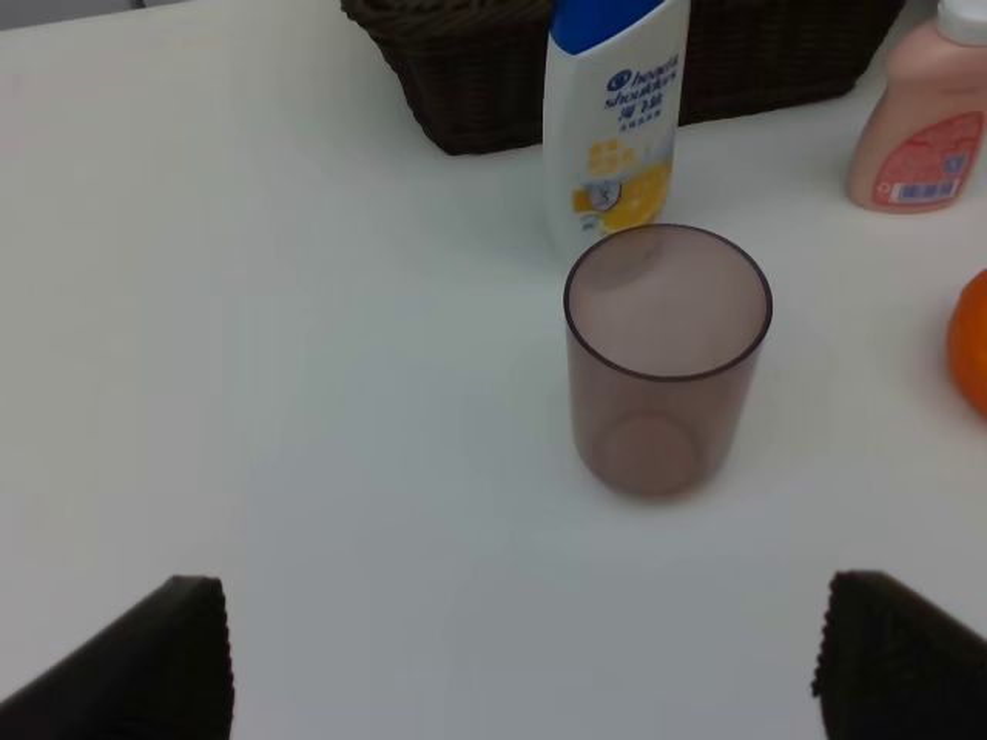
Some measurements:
**Question:** Does a 3 cm opening suffice to grasp the cup across its width? Format: JSON
**Answer:** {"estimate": false}

**Question:** real length of the cup? Use centimeters. Format: JSON
**Answer:** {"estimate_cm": 11.2}

**Question:** For this image, determine the depth of the cup. Use centimeters. Format: JSON
**Answer:** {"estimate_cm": 36.8}

